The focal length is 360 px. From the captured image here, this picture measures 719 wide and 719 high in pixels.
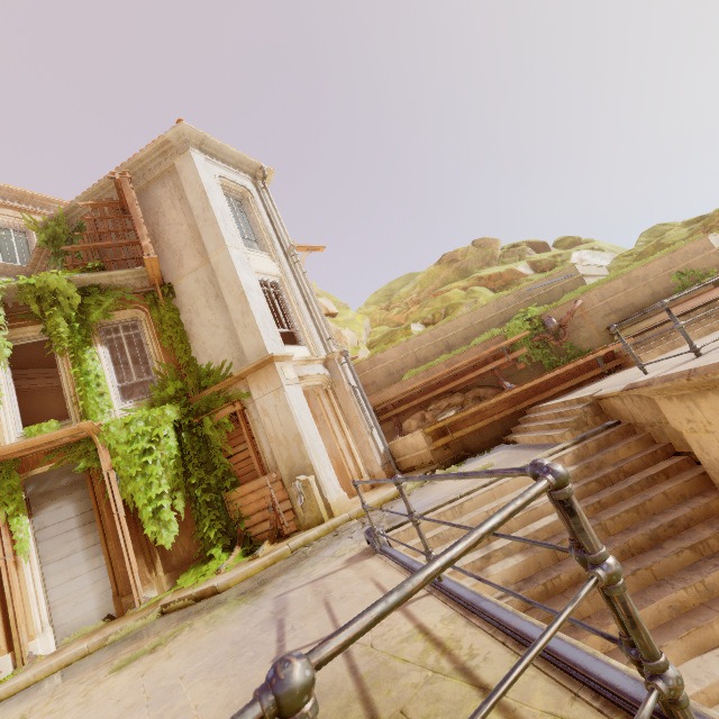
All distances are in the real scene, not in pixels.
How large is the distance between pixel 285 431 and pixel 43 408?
13364 mm

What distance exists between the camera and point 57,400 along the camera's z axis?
15.6 m

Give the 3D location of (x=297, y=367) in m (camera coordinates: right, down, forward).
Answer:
(-1.91, 0.26, 11.01)

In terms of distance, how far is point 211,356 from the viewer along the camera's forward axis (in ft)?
35.5

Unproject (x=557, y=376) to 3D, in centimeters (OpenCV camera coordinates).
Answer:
(554, 49, 1004)

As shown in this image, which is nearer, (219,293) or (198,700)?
(198,700)

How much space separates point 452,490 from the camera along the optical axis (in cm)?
705

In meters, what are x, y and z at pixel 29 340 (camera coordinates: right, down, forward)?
(-9.34, -0.53, 10.19)

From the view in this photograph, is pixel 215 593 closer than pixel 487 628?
No

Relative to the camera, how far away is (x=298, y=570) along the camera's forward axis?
610cm

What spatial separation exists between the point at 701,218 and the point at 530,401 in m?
14.2

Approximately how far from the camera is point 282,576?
20.1 ft

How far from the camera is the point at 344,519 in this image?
830 cm

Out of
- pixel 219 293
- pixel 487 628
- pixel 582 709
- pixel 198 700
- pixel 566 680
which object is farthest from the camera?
pixel 219 293

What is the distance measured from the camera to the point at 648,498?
4957 millimetres

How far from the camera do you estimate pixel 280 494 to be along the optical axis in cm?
943

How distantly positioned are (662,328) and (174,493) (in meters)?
13.7

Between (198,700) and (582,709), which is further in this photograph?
(198,700)

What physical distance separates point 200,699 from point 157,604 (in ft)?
18.8

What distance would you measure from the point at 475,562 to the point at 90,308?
1188cm

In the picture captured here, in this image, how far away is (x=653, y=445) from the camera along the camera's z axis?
19.4 feet

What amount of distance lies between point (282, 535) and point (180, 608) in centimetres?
262

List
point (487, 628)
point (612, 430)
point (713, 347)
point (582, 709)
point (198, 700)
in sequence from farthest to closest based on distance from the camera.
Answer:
point (612, 430) > point (713, 347) > point (198, 700) > point (487, 628) > point (582, 709)
